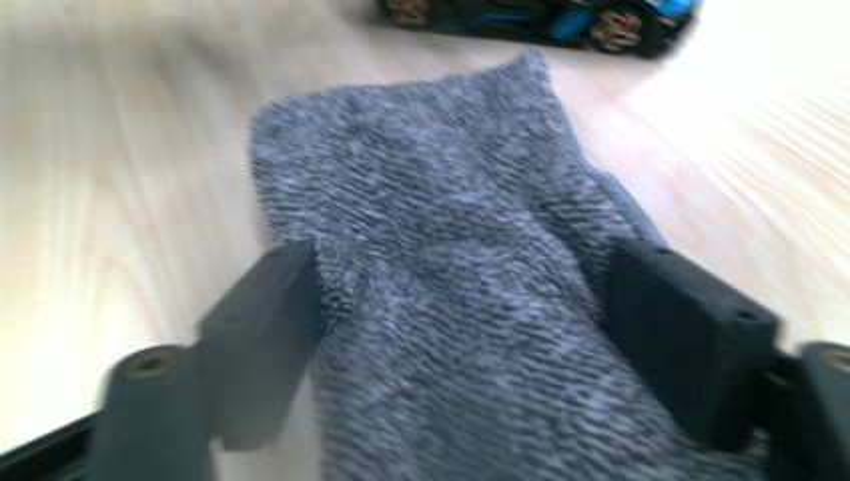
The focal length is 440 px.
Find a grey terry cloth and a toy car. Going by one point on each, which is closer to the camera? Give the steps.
Grey terry cloth: at (436, 181), depth ≈ 11.1 cm
Toy car: at (636, 27), depth ≈ 17.5 cm
Depths: 11.1 < 17.5
Closer: grey terry cloth
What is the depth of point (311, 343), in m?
0.089
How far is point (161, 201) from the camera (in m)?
0.157
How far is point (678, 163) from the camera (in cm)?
15.1
